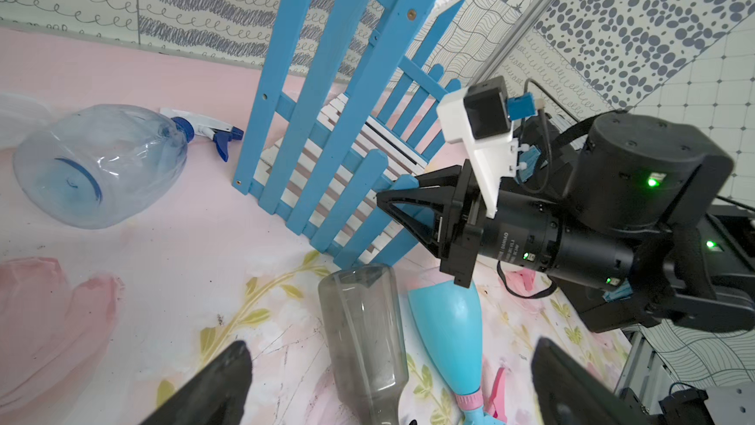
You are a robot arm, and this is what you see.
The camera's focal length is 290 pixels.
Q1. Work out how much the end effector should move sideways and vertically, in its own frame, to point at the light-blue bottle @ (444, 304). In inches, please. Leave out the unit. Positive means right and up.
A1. 2.4, -6.8

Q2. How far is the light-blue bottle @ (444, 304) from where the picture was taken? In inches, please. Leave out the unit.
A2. 13.2

